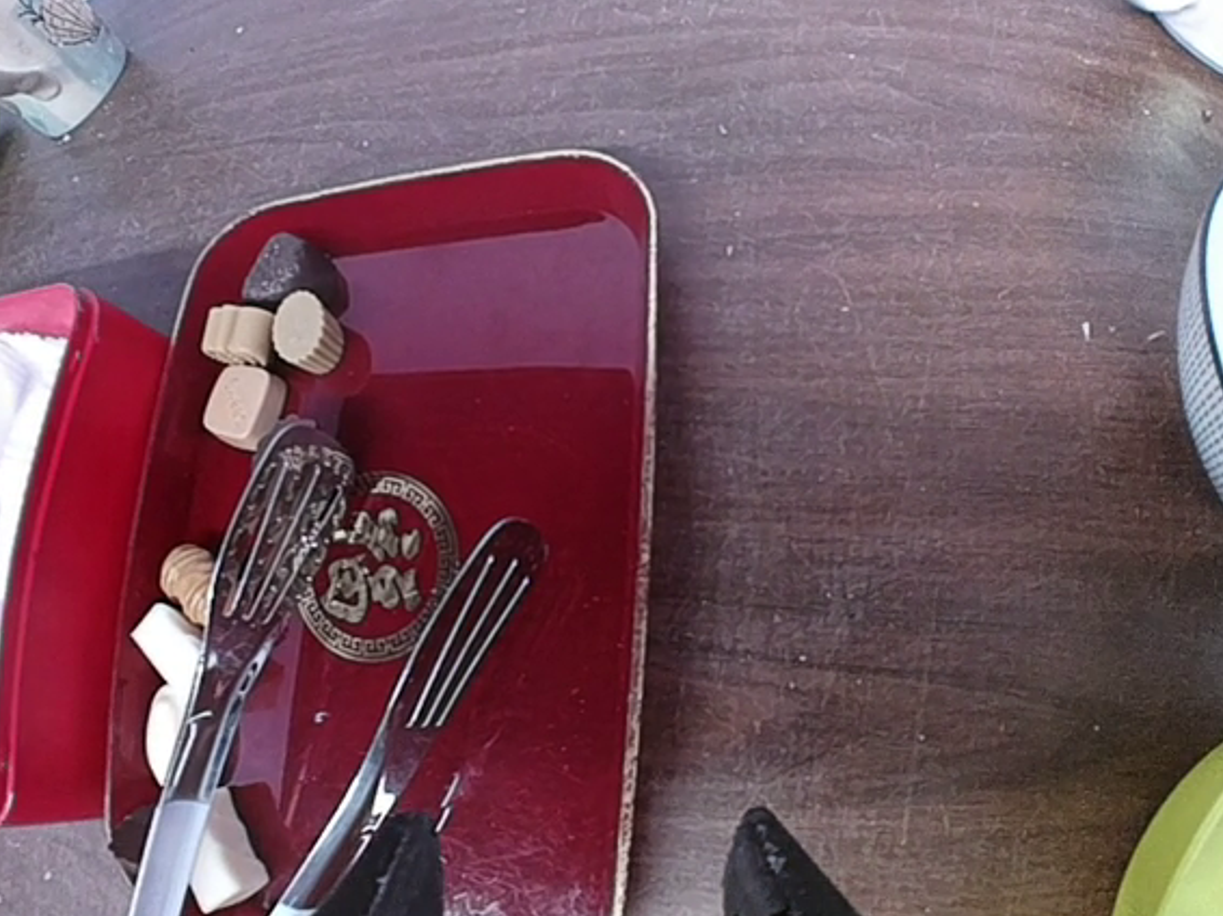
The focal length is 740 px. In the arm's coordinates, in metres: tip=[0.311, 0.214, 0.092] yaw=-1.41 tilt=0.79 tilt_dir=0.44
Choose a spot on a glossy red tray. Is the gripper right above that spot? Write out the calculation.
Glossy red tray: pixel (487, 398)
Spot straight below the gripper: (672, 780)
Error right in the picture ≈ -0.048 m
Error up in the picture ≈ 0.105 m
Picture right, in the arm's axes = (cos(yaw), sin(yaw)) = (cos(-1.41), sin(-1.41)) = (0.160, -0.987)
Picture up, in the arm's axes = (-sin(yaw), cos(yaw)) = (0.987, 0.160)
Move = error right · picture right + error up · picture up = -0.048 · (0.160, -0.987) + 0.105 · (0.987, 0.160) = (0.096, 0.064) m
Goal = tip + move = (0.311, 0.214) + (0.096, 0.064) = (0.407, 0.278) m
Distance to move = √(0.096² + 0.064²) = 0.115 m
Lined up (within 0.02 m)? 0.115 ≥ 0.02, so no
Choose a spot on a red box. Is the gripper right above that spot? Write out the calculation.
Red box: pixel (46, 772)
Spot straight below the gripper: (672, 780)
Error right in the picture ≈ -0.175 m
Error up in the picture ≈ -0.011 m
Picture right, in the arm's axes = (cos(yaw), sin(yaw)) = (cos(-1.41), sin(-1.41)) = (0.160, -0.987)
Picture up, in the arm's axes = (-sin(yaw), cos(yaw)) = (0.987, 0.160)
Move = error right · picture right + error up · picture up = -0.175 · (0.160, -0.987) + (-0.011) · (0.987, 0.160) = (-0.039, 0.171) m
Goal = tip + move = (0.311, 0.214) + (-0.039, 0.171) = (0.272, 0.385) m
Distance to move = √((-0.039)² + 0.171²) = 0.175 m
Lined up (within 0.02 m)? 0.175 ≥ 0.02, so no
